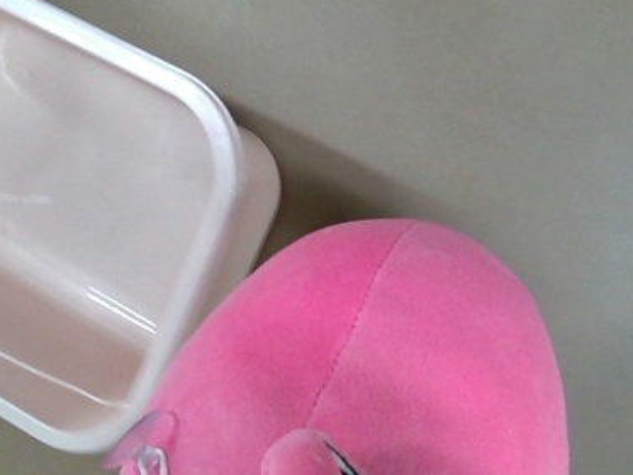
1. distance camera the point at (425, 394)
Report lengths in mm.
184 millimeters
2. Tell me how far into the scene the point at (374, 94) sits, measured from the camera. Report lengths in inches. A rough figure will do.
19 inches
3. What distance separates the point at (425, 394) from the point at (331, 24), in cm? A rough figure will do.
35 centimeters
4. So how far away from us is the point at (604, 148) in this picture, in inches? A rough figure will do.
17 inches
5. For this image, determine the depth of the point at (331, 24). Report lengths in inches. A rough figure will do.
19 inches
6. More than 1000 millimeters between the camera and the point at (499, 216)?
nope
